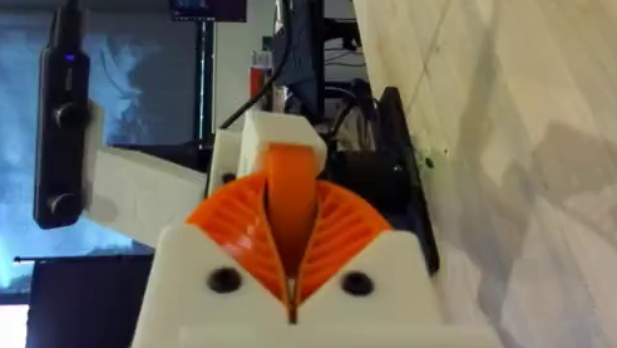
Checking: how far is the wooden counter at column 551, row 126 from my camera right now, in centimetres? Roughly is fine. 27 centimetres
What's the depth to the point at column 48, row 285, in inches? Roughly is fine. 72 inches
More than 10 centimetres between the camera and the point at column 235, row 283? yes
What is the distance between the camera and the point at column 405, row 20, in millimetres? 473 millimetres
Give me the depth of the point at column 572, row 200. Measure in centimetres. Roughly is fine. 26 centimetres
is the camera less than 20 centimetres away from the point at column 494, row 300 no
